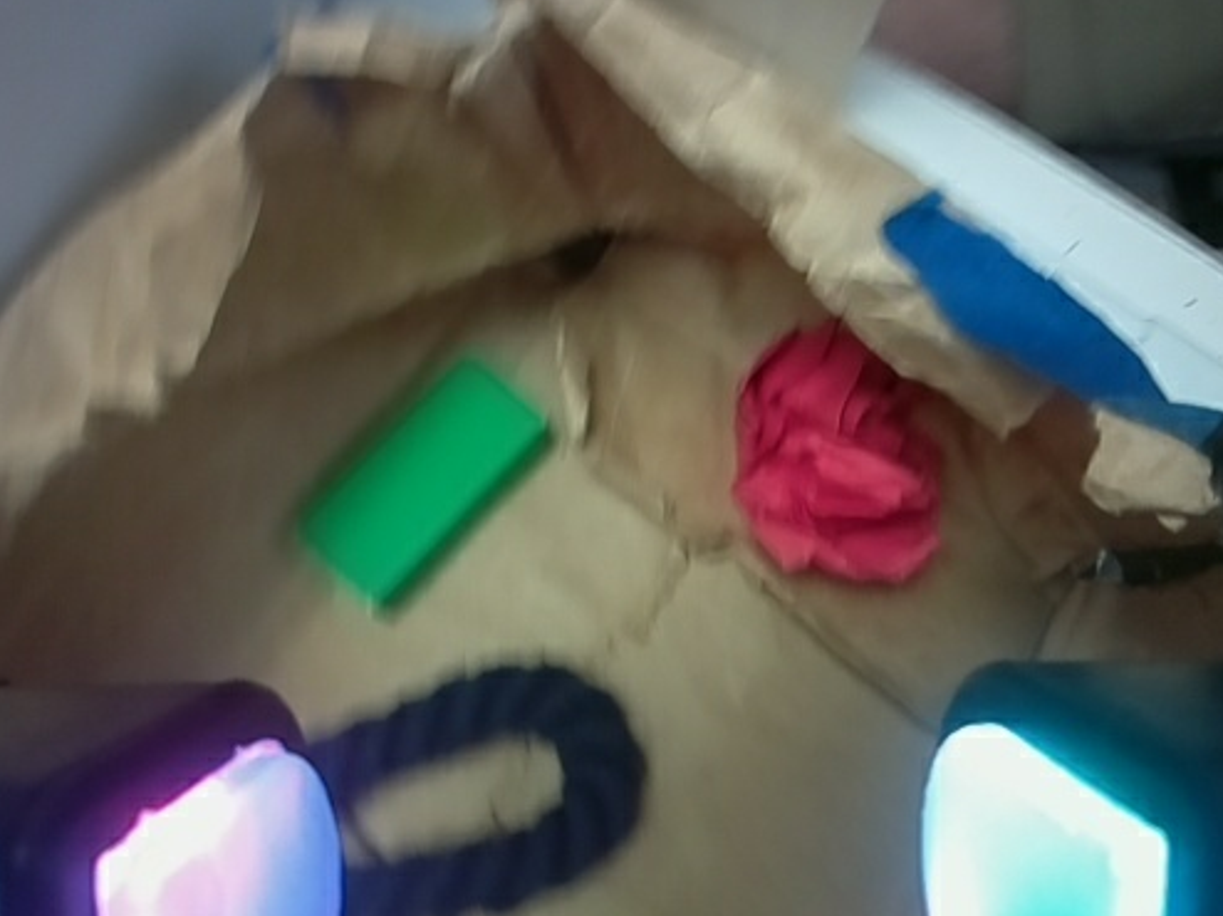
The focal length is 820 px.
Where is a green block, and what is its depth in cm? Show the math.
Pixel: (424, 481)
Endpoints: (331, 571), (513, 389)
Size in the image = √((513 − 331)² + (571 − 389)²) = 257 px
Physical size ≈ 6.3 cm
Depth = focal length × physical size ÷ size in the image = 820 × 6.3 ÷ 257 = 20.1 cm
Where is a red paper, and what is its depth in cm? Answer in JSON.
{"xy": [842, 456], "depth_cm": 17.7}
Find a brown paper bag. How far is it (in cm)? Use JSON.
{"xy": [149, 320], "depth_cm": 12.4}
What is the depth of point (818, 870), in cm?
18.5
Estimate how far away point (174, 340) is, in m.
0.126
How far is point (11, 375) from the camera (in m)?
0.120
